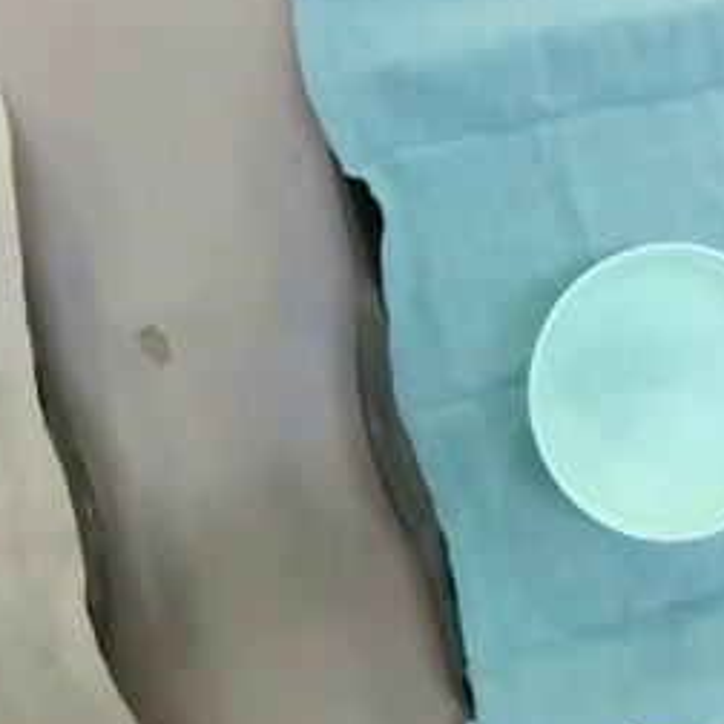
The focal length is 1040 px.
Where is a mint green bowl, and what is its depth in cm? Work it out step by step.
Position in the image: (665, 366)
Opposite edges: (669, 245), (669, 541)
Span in pixels = 541 − 245 = 296 px
Actual span ≈ 11.4 cm
Depth = focal length × actual span ÷ span in pixels = 1040 × 11.4 ÷ 296 = 40.1 cm
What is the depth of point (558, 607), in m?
0.400
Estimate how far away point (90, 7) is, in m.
0.418
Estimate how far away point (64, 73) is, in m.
0.418
